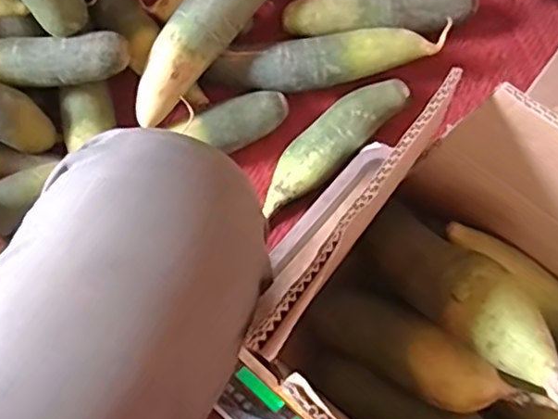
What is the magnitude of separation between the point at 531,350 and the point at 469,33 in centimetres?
49.8

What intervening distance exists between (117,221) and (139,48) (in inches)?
17.19

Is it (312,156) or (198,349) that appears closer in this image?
(198,349)

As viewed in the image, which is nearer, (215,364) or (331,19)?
(215,364)

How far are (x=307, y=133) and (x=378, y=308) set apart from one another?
0.266m

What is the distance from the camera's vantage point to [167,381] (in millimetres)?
300

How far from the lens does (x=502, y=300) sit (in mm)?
418

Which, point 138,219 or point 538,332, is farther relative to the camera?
point 538,332

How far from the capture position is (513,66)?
30.34 inches

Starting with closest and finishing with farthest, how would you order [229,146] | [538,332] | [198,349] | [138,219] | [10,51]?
[138,219] < [198,349] < [538,332] < [10,51] < [229,146]

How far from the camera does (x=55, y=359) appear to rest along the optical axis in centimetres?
27.7

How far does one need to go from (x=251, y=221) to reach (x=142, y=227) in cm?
6.8

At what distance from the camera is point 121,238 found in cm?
26.8

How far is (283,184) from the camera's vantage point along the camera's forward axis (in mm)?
699

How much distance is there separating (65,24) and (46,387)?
427mm

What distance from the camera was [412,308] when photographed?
1.588 ft

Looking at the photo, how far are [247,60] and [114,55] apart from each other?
0.160 metres

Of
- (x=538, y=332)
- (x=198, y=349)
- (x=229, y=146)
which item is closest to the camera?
(x=198, y=349)

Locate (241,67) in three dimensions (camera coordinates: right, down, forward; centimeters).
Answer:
(-4.4, -16.5, 69.6)

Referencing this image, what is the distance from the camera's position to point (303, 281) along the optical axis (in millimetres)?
333

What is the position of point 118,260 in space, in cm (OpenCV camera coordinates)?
(-7.2, 2.2, 26.9)

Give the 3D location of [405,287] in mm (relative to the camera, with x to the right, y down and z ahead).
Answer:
(93, 57, 479)

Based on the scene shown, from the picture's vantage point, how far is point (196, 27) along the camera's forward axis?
2.063 feet
